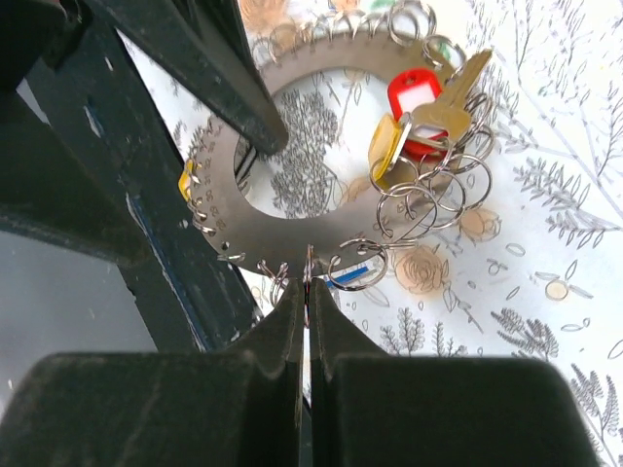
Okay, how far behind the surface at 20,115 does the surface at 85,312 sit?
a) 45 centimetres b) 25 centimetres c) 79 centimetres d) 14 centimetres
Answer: b
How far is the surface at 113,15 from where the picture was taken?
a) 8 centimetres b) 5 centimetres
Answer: a
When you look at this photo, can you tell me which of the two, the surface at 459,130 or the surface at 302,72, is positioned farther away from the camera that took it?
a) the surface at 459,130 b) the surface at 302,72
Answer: b
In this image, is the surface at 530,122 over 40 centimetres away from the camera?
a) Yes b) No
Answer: b
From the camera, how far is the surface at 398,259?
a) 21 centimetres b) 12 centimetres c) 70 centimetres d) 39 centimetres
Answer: a
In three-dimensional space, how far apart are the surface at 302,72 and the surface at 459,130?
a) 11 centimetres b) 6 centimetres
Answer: a
